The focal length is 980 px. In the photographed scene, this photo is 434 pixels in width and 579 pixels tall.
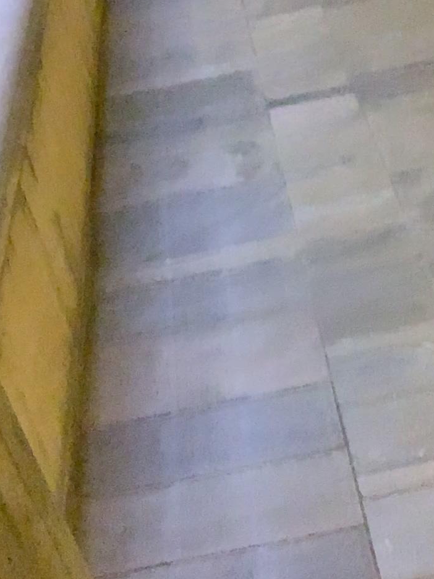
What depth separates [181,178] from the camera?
310 centimetres

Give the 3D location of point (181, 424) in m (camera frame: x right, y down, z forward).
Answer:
(-0.08, 0.31, 2.28)

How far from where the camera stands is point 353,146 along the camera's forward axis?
3.07m

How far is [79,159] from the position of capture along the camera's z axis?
2.53 metres

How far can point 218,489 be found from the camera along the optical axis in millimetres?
2102

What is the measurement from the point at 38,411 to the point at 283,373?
0.62 meters

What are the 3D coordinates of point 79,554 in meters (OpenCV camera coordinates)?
(-0.27, 0.53, 2.02)

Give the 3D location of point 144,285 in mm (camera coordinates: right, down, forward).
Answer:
(-198, -12, 2717)

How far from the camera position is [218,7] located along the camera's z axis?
412 centimetres

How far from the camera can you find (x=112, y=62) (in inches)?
151

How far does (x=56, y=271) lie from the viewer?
2186 millimetres

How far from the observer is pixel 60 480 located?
210 centimetres

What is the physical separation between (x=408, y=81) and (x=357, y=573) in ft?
6.41

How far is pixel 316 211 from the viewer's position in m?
2.83
